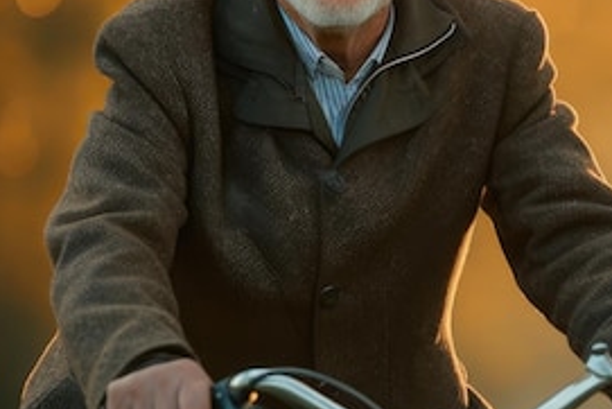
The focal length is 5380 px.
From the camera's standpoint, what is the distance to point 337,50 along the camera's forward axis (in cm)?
874

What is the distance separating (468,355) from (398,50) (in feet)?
179

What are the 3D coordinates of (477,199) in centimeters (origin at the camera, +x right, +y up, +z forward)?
(28, 1, 887)

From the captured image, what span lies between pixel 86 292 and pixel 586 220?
1.17 metres

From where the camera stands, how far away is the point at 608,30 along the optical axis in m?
35.8

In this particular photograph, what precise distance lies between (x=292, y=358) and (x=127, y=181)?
65 cm

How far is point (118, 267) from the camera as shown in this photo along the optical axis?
7703 millimetres

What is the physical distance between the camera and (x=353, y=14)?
8443 mm

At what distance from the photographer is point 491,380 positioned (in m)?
64.2

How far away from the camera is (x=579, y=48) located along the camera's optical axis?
35.5m

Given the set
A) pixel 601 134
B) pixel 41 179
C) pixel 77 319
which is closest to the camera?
pixel 77 319

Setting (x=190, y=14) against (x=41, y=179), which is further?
(x=41, y=179)

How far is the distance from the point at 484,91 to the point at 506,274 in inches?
1564

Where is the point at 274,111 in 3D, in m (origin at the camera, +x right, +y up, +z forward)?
(-0.05, 0.15, 8.50)

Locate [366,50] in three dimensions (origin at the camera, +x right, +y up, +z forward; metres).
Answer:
(0.10, 0.25, 8.81)

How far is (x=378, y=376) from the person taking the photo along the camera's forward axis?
8.66 metres

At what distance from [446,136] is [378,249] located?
0.83 feet

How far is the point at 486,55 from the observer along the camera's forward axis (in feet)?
29.1

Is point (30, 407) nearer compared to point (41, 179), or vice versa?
point (30, 407)

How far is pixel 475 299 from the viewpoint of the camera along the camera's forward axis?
48.3m

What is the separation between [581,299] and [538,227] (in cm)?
26

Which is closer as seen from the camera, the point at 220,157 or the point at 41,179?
the point at 220,157

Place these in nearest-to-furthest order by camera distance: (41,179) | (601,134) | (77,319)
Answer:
(77,319)
(41,179)
(601,134)
